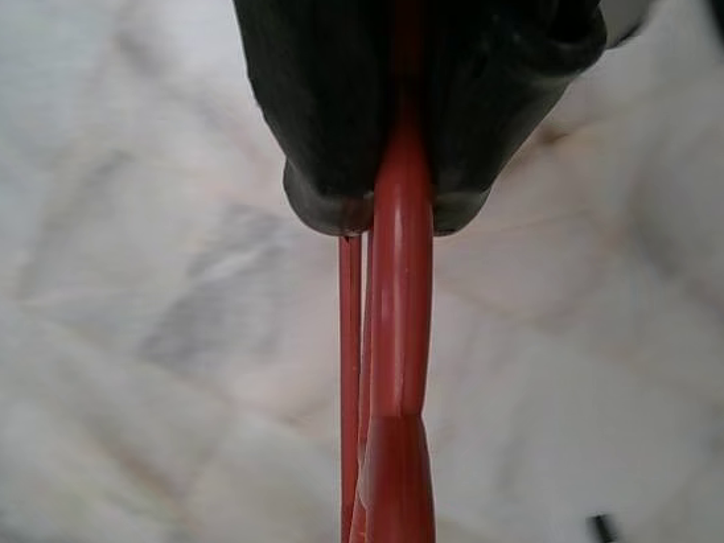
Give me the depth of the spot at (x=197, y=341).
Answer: 68.0 centimeters
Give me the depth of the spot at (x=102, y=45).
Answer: 64.1 centimeters
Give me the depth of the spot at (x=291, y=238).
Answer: 64.0 centimeters
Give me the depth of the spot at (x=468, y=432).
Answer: 64.7 centimeters
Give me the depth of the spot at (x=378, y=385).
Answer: 6.6 centimeters
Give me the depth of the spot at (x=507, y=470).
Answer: 65.1 centimeters
